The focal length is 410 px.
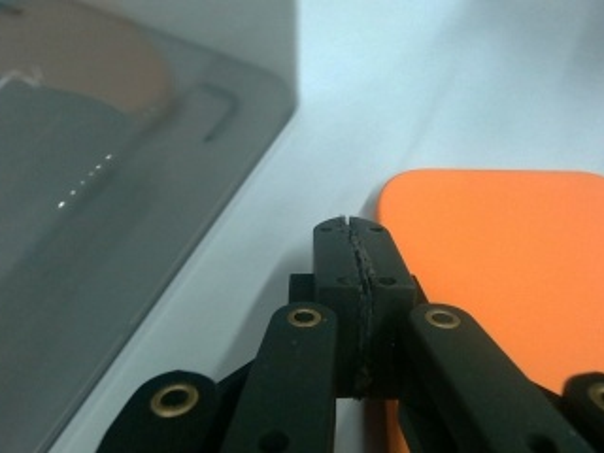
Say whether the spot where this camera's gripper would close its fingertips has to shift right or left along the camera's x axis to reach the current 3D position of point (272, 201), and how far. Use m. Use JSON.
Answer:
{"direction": "left", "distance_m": 0.021}

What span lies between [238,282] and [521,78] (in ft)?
0.428

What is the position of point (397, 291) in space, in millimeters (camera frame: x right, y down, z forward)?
(17, 12, 73)

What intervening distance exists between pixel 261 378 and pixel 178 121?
0.110 m

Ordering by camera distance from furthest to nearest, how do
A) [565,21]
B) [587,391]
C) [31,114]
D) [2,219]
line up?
[565,21], [31,114], [2,219], [587,391]

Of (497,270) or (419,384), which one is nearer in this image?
(419,384)

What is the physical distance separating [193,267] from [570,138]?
0.434 ft

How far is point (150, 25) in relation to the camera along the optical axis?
170 mm

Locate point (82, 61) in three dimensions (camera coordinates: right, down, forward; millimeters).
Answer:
(-84, -63, 158)

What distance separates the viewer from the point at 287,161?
13.5 centimetres

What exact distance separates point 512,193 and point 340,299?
0.242ft

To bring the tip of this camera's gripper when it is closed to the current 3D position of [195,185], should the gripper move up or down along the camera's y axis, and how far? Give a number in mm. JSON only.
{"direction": "up", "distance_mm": 20}

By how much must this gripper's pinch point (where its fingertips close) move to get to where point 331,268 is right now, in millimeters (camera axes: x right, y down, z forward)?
(-7, 1, -34)

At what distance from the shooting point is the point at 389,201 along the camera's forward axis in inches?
4.21

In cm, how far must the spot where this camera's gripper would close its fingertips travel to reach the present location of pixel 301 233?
1.6

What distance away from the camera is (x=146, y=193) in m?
0.127

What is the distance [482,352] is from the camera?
0.059 m

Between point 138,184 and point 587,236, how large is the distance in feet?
0.434

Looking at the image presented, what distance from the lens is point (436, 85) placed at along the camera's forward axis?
15.2cm

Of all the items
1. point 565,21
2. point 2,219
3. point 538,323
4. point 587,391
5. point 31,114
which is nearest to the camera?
point 587,391

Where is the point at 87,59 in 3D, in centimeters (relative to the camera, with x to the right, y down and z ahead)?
(-8.2, -6.4, 15.9)

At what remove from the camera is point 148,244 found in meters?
0.119

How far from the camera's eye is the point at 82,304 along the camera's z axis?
110 mm

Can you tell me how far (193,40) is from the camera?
165 millimetres

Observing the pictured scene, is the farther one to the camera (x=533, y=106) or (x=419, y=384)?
(x=533, y=106)

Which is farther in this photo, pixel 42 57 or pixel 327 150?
pixel 42 57
